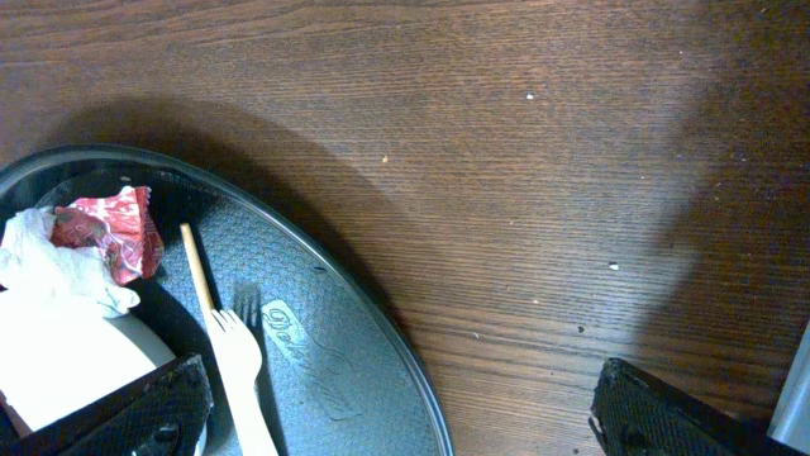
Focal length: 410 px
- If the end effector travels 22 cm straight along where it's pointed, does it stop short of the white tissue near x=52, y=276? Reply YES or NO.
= NO
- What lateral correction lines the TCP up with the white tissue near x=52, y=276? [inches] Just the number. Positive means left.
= 8.1
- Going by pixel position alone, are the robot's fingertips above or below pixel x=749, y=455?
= above
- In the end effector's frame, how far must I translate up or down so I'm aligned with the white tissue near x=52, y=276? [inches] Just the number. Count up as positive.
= -2.2
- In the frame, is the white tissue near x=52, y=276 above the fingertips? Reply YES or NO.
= YES
